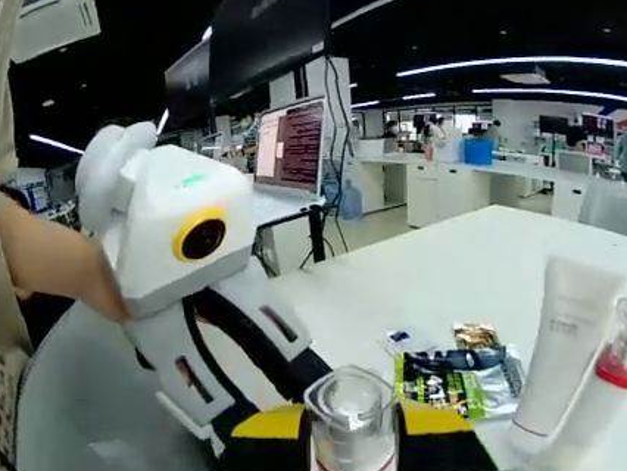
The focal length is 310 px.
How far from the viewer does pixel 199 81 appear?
127.8 centimetres

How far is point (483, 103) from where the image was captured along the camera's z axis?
15.488ft

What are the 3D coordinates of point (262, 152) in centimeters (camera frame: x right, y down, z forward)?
(-15.3, -24.6, 88.5)

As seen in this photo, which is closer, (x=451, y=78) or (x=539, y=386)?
(x=539, y=386)

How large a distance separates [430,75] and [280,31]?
5.468 meters

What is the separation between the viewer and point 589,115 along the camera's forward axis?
117.32 inches

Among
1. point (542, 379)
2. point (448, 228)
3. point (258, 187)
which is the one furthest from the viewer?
point (258, 187)

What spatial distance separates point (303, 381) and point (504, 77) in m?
6.204

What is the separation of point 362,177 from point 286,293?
3449 millimetres

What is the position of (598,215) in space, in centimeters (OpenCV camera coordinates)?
(106.3, -11.3, 79.9)

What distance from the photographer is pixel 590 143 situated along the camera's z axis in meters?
3.046

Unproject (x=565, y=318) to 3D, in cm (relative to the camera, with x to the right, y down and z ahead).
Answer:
(16.6, 5.2, 14.9)

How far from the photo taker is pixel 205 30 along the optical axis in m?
2.884

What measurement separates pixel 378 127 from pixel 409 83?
1.094m

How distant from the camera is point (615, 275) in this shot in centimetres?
12.2

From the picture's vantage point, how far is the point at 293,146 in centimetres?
73.4

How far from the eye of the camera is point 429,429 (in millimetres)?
74

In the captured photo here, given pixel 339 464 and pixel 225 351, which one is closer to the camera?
pixel 339 464

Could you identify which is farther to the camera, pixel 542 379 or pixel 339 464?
pixel 542 379

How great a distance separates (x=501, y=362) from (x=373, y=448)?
299 millimetres

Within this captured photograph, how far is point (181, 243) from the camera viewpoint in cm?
11.8

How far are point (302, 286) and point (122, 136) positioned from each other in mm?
503

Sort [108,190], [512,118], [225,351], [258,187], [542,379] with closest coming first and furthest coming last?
[108,190], [542,379], [225,351], [258,187], [512,118]
